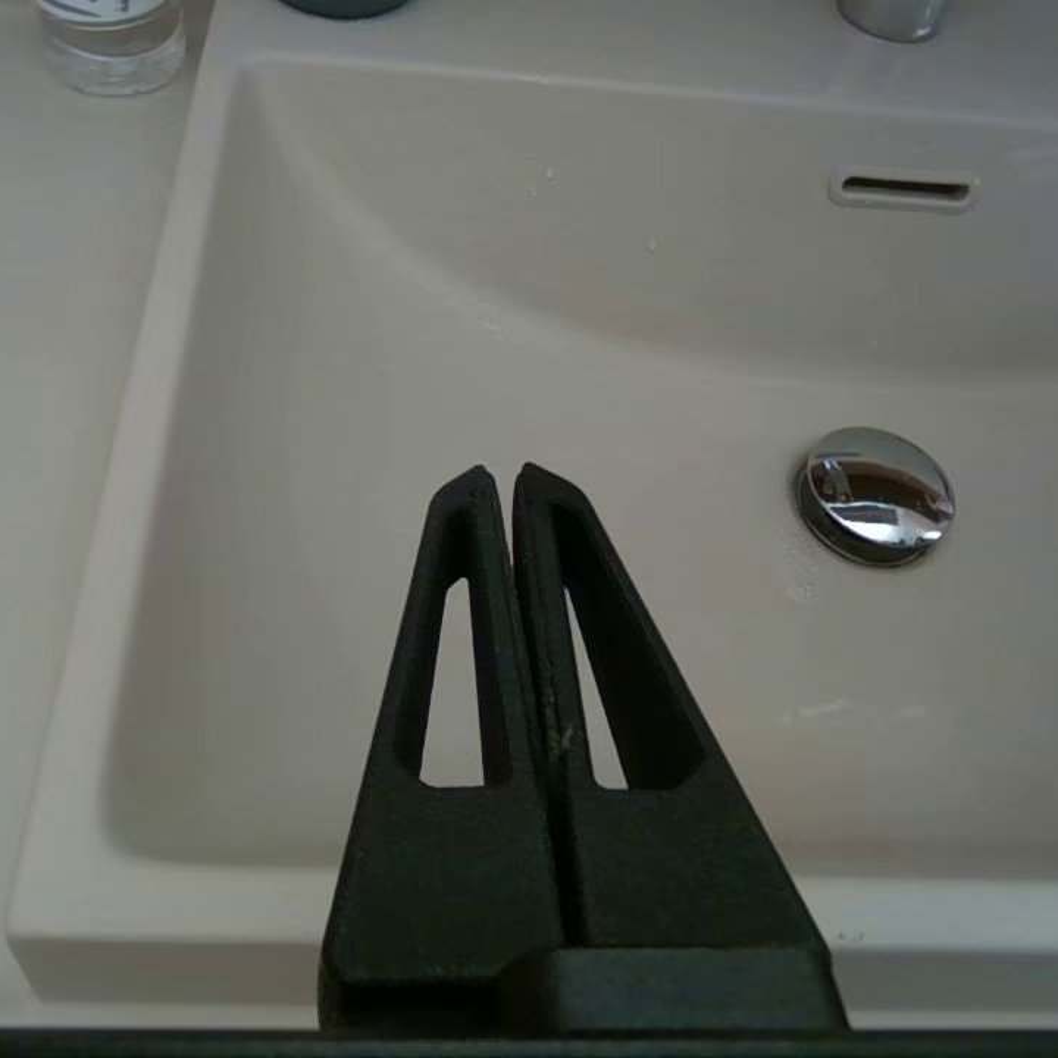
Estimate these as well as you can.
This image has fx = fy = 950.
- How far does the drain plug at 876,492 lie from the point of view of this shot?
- Depth: 43.1 cm.
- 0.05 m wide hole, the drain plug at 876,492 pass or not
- no
